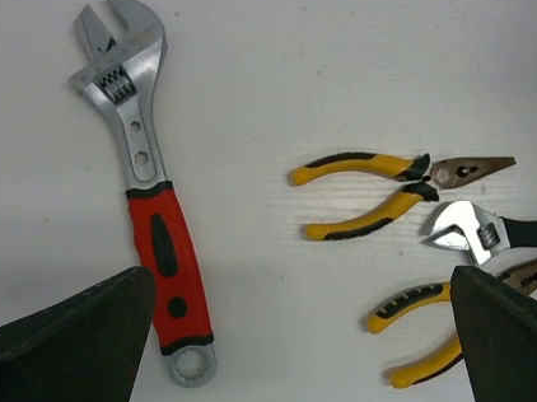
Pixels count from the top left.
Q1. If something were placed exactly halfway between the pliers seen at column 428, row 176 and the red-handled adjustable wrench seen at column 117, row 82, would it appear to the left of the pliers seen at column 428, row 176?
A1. yes

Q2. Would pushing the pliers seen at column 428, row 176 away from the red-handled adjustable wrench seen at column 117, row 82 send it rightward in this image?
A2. yes

